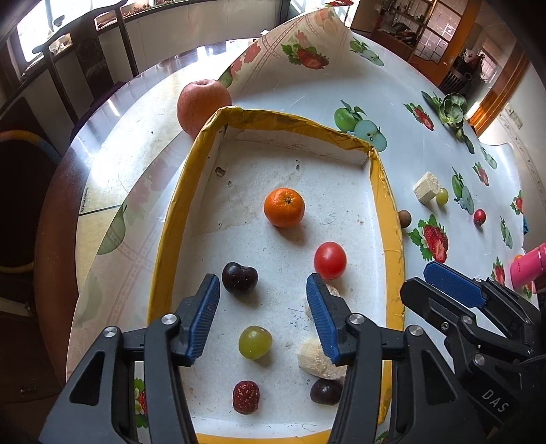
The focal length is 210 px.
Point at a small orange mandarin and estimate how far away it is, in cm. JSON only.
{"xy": [283, 207], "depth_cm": 17.2}
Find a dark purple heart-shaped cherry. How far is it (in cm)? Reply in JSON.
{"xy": [239, 277], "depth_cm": 15.1}
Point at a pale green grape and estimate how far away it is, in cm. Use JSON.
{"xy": [254, 342], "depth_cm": 13.3}
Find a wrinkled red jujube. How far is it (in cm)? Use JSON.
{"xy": [245, 397], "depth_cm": 11.5}
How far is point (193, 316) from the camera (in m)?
0.08
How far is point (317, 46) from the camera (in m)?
0.29
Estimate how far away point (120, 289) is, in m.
0.14
